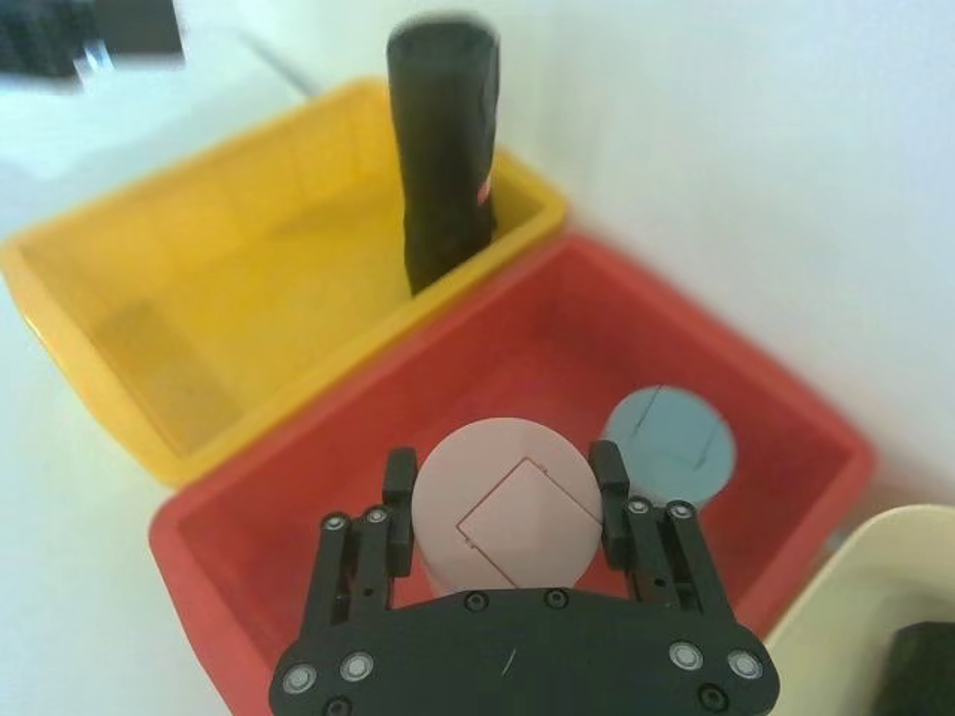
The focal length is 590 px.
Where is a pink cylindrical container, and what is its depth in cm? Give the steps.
Pixel: (508, 501)
Edges: (413, 509), (600, 498)
Span in pixels = sqrt((600 - 413)^2 + (509 - 498)^2) = 187 px
Real span ≈ 5.0 cm
Distance from the camera = focal length * real span / span in pixels = 590 * 5.0 / 187 = 15.8 cm
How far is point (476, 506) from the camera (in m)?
0.153
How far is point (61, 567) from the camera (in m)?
0.274
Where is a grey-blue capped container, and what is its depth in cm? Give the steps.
Pixel: (672, 448)
Edges: (623, 400), (717, 494)
Span in pixels = sqrt((717 - 623)^2 + (494 - 400)^2) = 133 px
Real span ≈ 4.9 cm
Distance from the camera = focal length * real span / span in pixels = 590 * 4.9 / 133 = 21.7 cm
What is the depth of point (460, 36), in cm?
23.7
